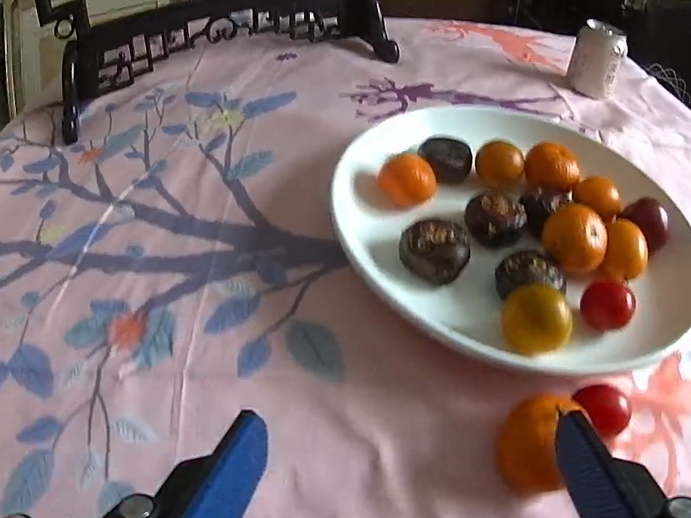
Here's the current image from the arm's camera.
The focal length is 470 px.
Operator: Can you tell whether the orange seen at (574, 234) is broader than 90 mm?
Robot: Nope
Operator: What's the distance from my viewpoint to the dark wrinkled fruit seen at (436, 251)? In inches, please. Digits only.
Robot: 10.0
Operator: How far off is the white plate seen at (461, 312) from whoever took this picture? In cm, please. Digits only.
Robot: 25.2
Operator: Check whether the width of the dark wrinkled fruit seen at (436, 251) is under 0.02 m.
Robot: Nope
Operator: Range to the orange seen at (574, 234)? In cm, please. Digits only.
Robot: 25.4
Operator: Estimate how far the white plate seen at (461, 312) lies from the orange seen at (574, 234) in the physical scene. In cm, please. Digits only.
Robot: 8.0
